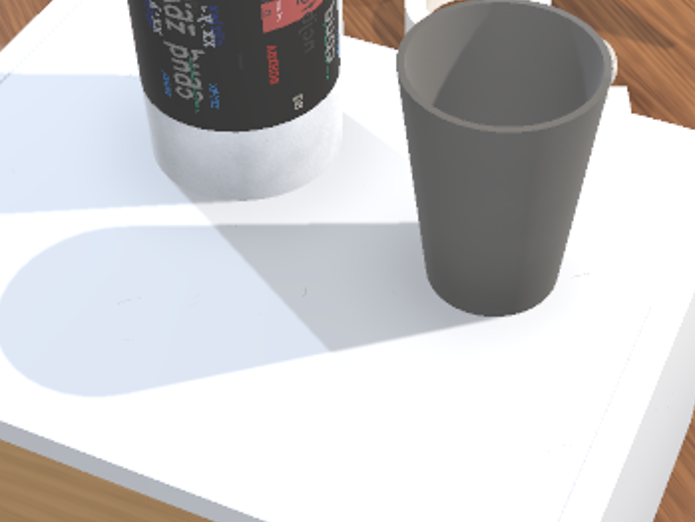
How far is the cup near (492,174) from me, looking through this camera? 523 millimeters
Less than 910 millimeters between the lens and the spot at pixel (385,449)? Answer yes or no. yes
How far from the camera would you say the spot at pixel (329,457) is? 545 millimeters
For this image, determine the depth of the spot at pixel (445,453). 545 millimeters
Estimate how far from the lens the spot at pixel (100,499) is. 644 millimeters
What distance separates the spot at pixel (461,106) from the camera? 585 millimeters
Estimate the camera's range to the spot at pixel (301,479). 539 millimeters
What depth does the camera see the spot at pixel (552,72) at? 568 millimeters
